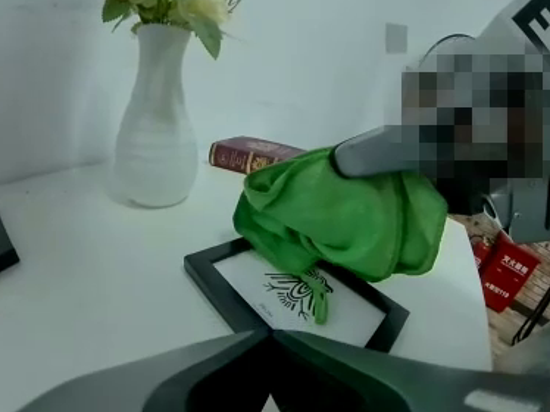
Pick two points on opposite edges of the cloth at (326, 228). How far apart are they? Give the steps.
True size: about 13.4 cm
Endpoints: (265, 258), (427, 179)
Size in the image = sqrt((427 - 265)^2 + (258 - 179)^2) = 180 px
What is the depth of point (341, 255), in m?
0.155
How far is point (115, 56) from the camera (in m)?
0.286
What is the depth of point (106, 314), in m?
0.126
